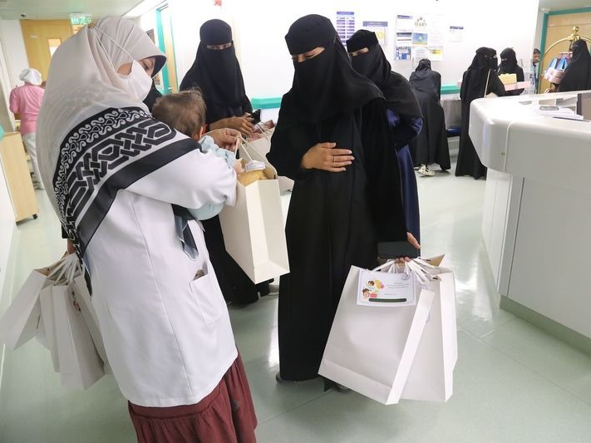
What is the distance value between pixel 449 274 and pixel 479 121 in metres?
1.35

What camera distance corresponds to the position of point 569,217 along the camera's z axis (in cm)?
195

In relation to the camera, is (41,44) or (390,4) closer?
(390,4)

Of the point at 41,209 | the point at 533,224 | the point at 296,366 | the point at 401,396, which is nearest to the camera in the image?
the point at 401,396

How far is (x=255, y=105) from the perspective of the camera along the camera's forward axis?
4.98 m

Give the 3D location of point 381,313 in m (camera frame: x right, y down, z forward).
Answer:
(0.28, 0.30, 1.40)

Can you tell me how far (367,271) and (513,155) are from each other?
1.09 metres

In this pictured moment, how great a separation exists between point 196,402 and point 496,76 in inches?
203

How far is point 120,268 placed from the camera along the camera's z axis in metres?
1.02

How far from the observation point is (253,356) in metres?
2.12

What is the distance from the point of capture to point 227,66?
7.88 feet

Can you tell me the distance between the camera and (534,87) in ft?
24.7

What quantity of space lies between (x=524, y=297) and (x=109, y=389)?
207cm

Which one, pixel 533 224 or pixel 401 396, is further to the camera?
pixel 533 224

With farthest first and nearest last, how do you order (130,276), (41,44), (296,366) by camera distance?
(41,44), (296,366), (130,276)

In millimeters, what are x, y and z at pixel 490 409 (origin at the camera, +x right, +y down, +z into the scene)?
(770, 743, 1698)

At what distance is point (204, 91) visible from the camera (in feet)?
7.93

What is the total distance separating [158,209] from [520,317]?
6.81ft

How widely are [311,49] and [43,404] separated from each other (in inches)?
71.1

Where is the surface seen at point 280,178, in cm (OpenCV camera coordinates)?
(-8, -23, 226)

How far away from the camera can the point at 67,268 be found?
4.50ft

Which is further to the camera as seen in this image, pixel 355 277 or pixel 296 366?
pixel 296 366

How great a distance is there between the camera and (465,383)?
1.84 meters
